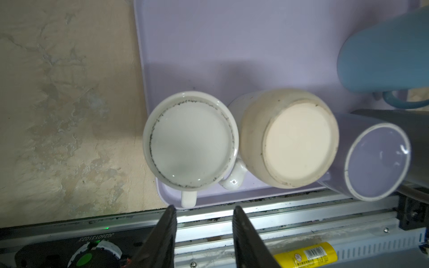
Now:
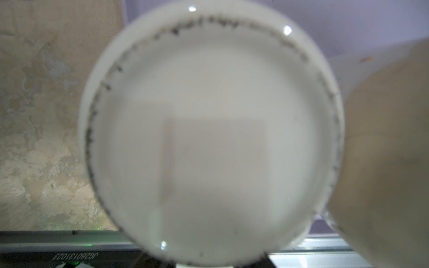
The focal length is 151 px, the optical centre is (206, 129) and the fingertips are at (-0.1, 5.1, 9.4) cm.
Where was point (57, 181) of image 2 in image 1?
[88, 177]
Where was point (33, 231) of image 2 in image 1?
[63, 220]
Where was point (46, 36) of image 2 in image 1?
[91, 84]
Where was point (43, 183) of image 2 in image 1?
[77, 180]
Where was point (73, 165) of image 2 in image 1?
[100, 165]
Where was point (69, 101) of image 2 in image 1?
[102, 121]
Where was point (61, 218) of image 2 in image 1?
[87, 207]
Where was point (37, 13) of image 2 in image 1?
[87, 72]
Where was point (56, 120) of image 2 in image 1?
[92, 134]
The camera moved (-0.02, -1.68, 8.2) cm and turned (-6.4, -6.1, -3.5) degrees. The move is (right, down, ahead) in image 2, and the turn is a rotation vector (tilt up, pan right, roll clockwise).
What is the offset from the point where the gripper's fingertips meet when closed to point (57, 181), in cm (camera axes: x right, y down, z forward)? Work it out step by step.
In image 1: (88, 177)
Lens distortion: small
Corrected for the turn = (88, 177) rotated by (6.4, 6.1, 3.5) degrees = (113, 150)
Parallax in x = 113 - 57 = 56 px
Pixels from centre = 113 - 206 = -93 px
Depth = (focal length · move right - pixels from centre · move ahead) / parallax = (151 · (-0.02) - (-93) · 8.2) / 56 = (-3.02 - (-762.6)) / 56 = 759.58 / 56 = 13.6 cm
Right of the camera ≈ -13.4 cm
Down from the camera ≈ 4.4 cm
Offset = (right, down, depth) - fingertips = (-13.4, 4.4, 13.6) - (-0.1, 5.1, 9.4) = (-13.3, -0.7, 4.2) cm
Between the fingers? no
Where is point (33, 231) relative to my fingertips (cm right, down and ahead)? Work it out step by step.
In image 1: (63, 220)
Lens distortion: small
Corrected for the turn = (63, 220) rotated by (6.4, 6.1, 3.5) degrees = (93, 185)
Parallax in x = 93 - 33 = 60 px
Pixels from centre = 93 - 206 = -113 px
Depth = (focal length · move right - pixels from centre · move ahead) / parallax = (151 · (-0.02) - (-113) · 8.2) / 60 = (-3.02 - (-926.6)) / 60 = 923.58 / 60 = 15.4 cm
Right of the camera ≈ -17.7 cm
Down from the camera ≈ 9.9 cm
Offset = (right, down, depth) - fingertips = (-17.7, 9.9, 15.4) - (-0.1, 5.1, 9.4) = (-17.6, 4.8, 6.0) cm
Between the fingers? no
